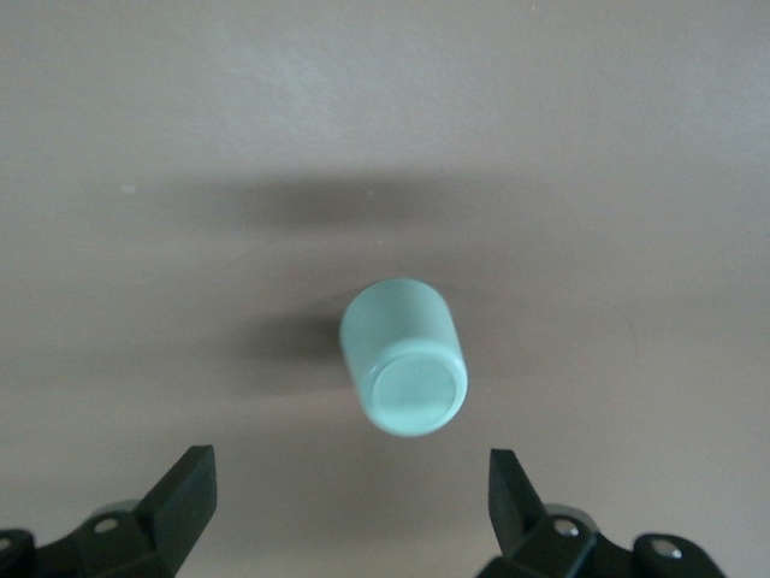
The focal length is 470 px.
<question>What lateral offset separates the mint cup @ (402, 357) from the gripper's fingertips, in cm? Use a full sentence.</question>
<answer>The sideways correction needed to align the end effector with the mint cup @ (402, 357) is 1.9 centimeters right.</answer>
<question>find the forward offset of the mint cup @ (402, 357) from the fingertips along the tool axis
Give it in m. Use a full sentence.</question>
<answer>For the fingertips to be even with the mint cup @ (402, 357), the arm must advance 0.072 meters.</answer>
